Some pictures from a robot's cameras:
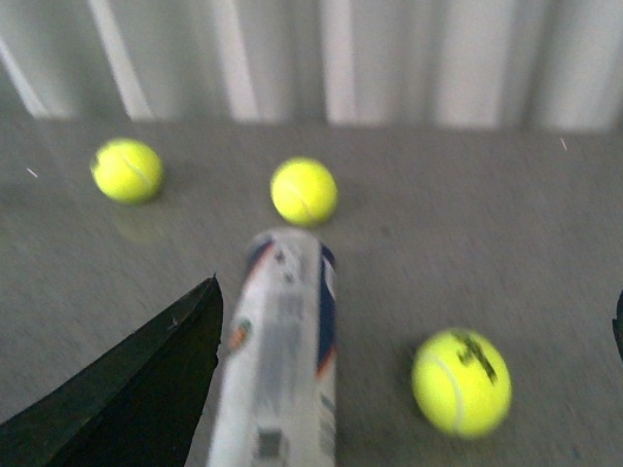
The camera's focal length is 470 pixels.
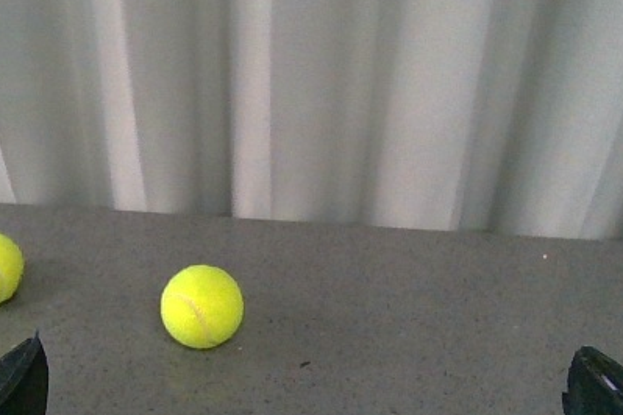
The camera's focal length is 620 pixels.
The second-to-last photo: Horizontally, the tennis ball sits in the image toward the right.
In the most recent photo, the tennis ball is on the left.
